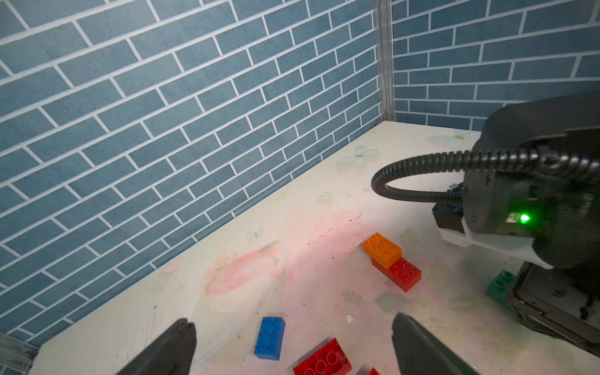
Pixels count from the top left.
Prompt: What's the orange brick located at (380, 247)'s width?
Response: 3.5 cm wide.

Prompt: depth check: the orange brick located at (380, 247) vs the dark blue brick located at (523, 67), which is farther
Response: It would be the dark blue brick.

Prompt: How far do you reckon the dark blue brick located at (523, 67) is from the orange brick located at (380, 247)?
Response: The distance is about 48.8 cm.

